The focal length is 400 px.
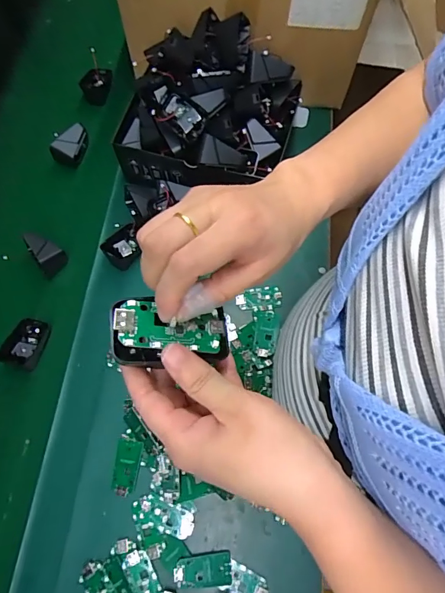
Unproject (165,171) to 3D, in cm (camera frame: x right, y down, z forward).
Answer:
(-8.4, -18.6, 59.2)

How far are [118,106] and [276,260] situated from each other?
70.0cm

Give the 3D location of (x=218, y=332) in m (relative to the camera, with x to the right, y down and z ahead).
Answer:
(-0.003, 0.022, 0.245)

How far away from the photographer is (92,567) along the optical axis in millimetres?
455

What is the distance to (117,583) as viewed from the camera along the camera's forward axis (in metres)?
0.45

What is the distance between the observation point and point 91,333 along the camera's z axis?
1.823 ft

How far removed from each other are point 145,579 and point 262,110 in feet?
2.09

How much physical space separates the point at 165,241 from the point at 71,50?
0.87m

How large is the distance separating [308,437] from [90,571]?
0.40 m

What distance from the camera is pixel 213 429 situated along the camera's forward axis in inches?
7.92

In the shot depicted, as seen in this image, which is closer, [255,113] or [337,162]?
[337,162]

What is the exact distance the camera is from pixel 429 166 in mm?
198

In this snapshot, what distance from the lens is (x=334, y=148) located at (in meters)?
0.29

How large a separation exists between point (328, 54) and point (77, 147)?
1.377 ft

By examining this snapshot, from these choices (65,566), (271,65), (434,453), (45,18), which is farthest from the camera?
(45,18)

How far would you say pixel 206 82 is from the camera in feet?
1.76

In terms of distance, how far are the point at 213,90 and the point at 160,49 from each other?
4.66 inches

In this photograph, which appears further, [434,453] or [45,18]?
[45,18]

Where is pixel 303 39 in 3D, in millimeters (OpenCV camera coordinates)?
(118, -373, 579)

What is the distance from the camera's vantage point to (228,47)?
579 mm

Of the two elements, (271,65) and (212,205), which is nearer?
(212,205)

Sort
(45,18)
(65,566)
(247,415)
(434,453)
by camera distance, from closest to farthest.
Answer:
1. (434,453)
2. (247,415)
3. (65,566)
4. (45,18)

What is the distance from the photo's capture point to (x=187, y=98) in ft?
1.75
